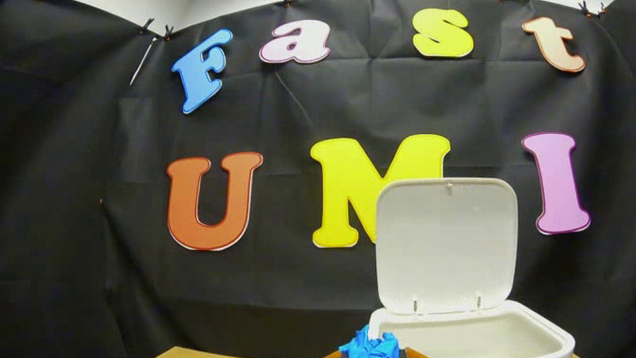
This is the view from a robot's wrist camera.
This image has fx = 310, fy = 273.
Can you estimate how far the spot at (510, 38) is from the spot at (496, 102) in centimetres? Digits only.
29.1

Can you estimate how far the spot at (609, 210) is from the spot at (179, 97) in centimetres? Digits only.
125.0

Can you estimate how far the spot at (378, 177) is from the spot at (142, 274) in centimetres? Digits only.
69.5

